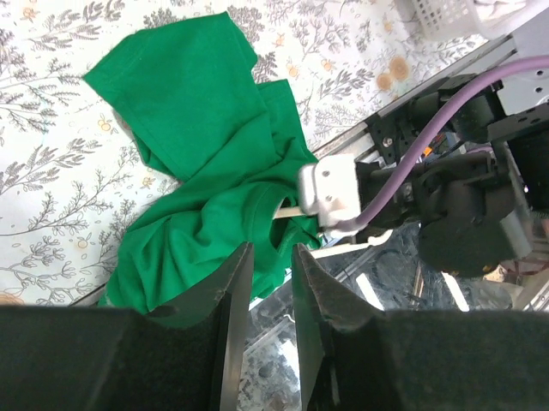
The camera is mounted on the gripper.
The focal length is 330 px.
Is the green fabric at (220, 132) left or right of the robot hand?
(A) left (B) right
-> (A) left
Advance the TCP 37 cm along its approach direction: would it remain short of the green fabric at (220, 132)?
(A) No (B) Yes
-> (A) No
